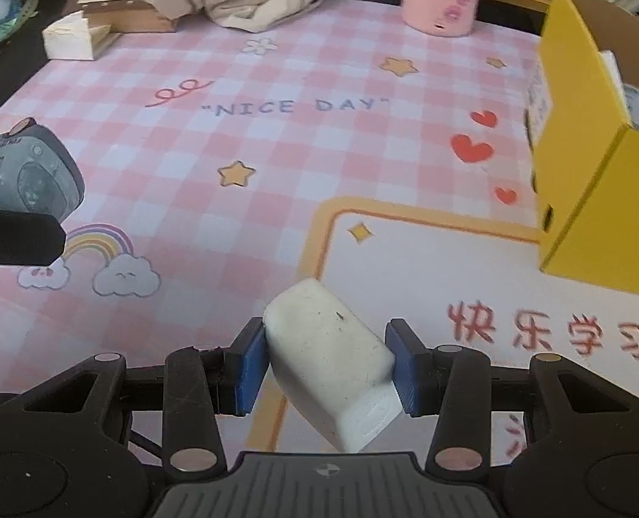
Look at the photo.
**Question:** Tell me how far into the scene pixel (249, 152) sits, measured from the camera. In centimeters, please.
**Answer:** 32.1

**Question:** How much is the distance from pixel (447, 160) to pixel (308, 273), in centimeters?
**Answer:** 14.1

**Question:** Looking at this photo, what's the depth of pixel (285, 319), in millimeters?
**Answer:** 137

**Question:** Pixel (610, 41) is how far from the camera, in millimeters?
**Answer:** 301

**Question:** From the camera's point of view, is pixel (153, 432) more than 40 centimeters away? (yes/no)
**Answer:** no

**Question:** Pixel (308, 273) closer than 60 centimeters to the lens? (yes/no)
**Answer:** yes

